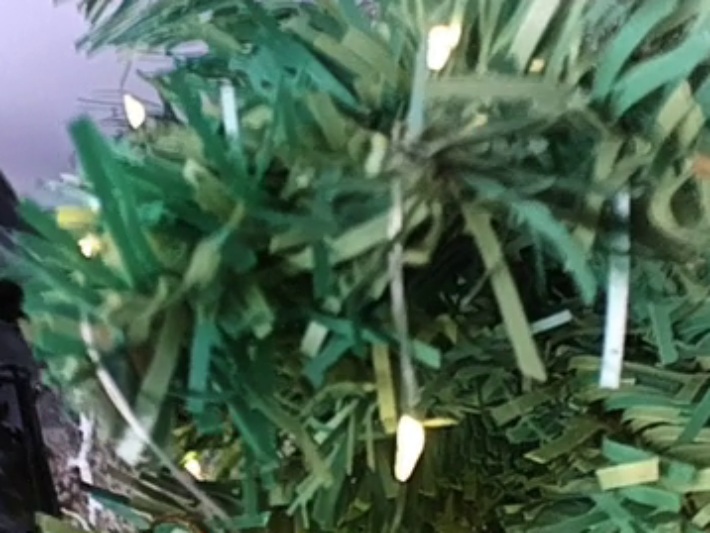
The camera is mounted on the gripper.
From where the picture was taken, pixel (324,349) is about 0.08 meters away.
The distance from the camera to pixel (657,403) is 0.09 meters.
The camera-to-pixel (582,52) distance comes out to 0.08 meters.
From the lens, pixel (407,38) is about 0.08 meters away.
